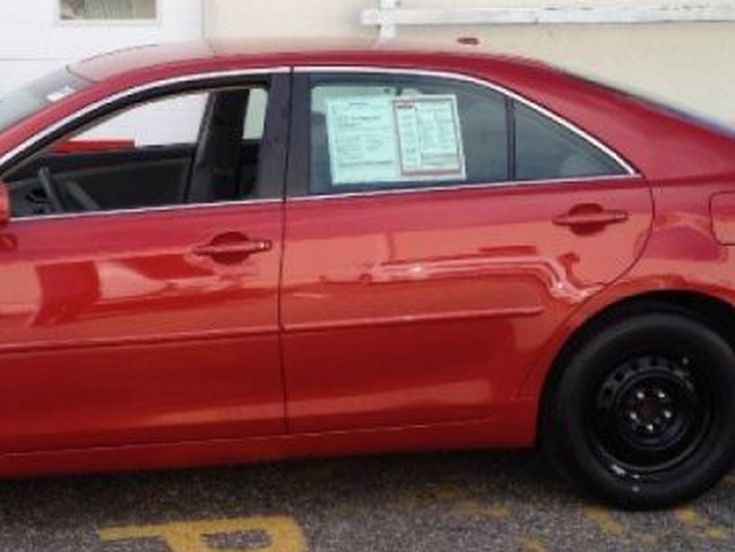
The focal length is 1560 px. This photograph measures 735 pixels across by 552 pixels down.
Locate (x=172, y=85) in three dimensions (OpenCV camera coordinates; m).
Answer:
(-0.62, -0.61, 4.94)

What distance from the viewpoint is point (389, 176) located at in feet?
16.4

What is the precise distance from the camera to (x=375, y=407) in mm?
4927

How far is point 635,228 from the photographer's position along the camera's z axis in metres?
5.06

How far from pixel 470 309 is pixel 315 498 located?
2.93 feet

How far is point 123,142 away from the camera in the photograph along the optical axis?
310 inches

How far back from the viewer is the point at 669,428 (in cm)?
518

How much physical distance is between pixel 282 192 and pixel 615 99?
118cm

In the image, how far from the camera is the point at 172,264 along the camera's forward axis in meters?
4.70

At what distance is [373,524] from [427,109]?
1.35m

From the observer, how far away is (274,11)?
869cm

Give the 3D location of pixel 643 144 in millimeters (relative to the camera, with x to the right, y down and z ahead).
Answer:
(893, -431, 5181)

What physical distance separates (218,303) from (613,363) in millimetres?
1298

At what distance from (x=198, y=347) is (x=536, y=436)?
3.85ft

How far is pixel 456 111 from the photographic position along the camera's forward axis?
5.10 m

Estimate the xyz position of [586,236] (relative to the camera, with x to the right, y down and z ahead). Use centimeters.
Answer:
(69, -13, 503)

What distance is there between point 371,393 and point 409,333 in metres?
0.22

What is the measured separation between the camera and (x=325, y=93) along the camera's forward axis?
198 inches
